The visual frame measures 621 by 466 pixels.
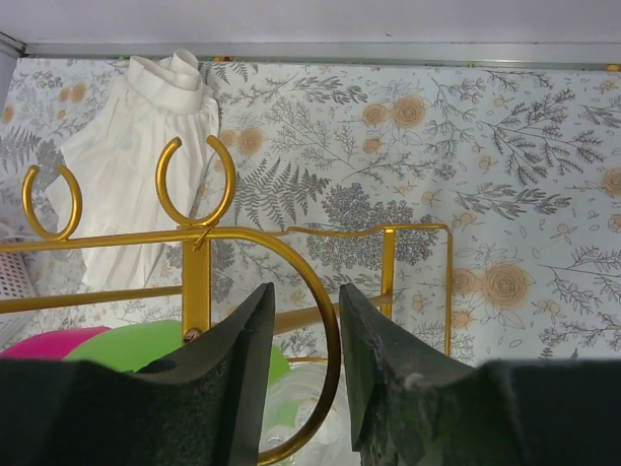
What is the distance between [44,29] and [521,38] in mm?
799

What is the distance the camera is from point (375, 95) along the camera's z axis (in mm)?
485

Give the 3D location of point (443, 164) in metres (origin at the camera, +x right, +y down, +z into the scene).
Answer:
(0.147, -0.075, 0.440)

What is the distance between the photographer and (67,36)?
28.76 inches

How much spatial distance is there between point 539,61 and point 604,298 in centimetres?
25.3

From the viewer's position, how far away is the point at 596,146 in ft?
1.26

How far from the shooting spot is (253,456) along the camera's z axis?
10.3 centimetres

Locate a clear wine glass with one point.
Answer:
[305, 416]

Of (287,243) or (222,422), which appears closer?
(222,422)

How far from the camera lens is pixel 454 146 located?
438 millimetres

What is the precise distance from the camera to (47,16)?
66.9 cm

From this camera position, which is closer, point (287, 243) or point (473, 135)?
point (473, 135)

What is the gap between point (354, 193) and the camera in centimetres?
47.8

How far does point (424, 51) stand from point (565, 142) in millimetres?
192

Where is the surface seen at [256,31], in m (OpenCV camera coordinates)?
(-0.077, -0.283, 0.560)

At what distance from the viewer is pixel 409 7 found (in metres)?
0.43

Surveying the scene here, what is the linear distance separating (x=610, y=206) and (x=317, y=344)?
0.33 metres

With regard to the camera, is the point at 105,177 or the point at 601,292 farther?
the point at 105,177
